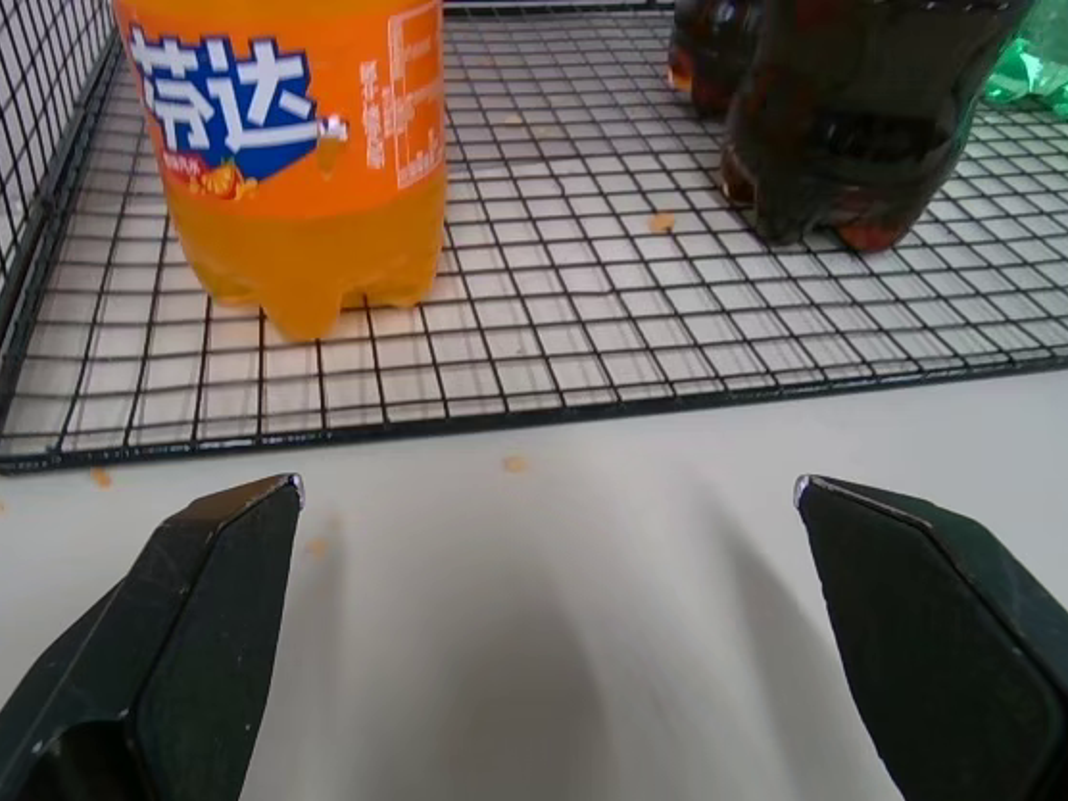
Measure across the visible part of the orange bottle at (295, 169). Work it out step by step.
True size ≈ 6.0 cm
Opposite edges: (160, 169), (444, 169)
Size in the image = 444 - 160 = 284 px
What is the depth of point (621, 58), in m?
0.330
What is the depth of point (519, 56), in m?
0.326
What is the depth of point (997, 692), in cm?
6.4
